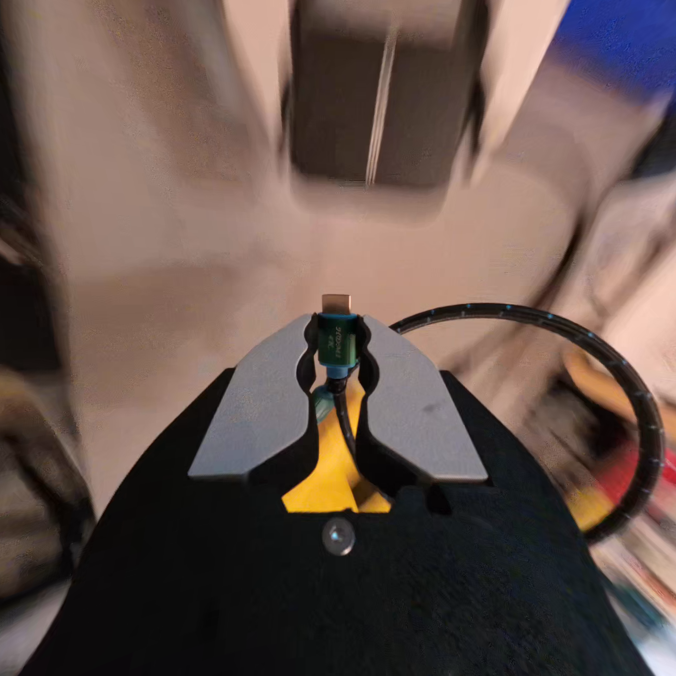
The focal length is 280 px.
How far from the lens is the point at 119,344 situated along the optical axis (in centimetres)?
24.4

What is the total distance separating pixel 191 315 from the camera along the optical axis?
0.834 ft

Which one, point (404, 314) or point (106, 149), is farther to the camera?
point (404, 314)

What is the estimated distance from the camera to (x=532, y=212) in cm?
34.2

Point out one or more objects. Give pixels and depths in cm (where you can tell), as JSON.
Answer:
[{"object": "braided black cable", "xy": [630, 379]}, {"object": "switch", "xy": [369, 95], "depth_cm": 9.7}, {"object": "green HDMI plug", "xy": [336, 344], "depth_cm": 13.1}]

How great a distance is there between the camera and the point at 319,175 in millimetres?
104

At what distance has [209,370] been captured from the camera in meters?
0.289

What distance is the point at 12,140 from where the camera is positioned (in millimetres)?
184

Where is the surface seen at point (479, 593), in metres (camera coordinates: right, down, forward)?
(0.022, 0.039, 0.044)

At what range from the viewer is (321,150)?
0.102 metres

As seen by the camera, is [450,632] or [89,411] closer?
[450,632]

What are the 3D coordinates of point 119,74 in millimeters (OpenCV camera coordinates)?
(-130, -157, 169)

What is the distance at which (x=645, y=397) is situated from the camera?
0.386 ft

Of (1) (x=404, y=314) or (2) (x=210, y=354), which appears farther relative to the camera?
(1) (x=404, y=314)

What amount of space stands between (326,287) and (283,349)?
196 millimetres

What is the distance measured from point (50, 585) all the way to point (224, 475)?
1.063 meters

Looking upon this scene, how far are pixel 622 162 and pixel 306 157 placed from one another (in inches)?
18.54

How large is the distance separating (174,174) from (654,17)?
1.111 feet
